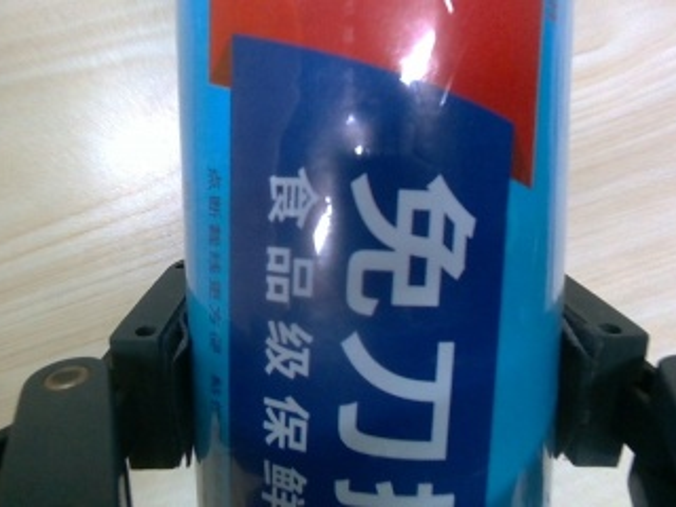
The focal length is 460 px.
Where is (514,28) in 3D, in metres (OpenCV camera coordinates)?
(0.022, -0.028, 0.057)

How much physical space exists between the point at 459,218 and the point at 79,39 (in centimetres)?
12.0

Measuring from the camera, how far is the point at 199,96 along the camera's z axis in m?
0.062

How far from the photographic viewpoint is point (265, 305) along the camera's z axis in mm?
61

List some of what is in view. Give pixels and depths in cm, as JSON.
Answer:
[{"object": "box", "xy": [372, 212], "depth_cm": 5.7}]

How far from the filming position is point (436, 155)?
0.057m

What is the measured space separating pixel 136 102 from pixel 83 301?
60 millimetres

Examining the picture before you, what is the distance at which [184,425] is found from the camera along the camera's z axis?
0.074m

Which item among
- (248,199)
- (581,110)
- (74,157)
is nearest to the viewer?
(248,199)

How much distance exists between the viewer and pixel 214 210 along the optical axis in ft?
0.207

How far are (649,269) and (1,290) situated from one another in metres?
0.205

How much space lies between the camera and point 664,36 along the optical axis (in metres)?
0.148

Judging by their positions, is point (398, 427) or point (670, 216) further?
point (670, 216)

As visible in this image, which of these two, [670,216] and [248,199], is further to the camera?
[670,216]

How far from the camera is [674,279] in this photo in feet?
0.530

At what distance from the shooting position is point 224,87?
0.059 meters

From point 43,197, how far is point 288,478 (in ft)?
0.359

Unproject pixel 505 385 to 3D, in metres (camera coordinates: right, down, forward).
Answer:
(0.023, 0.018, 0.065)
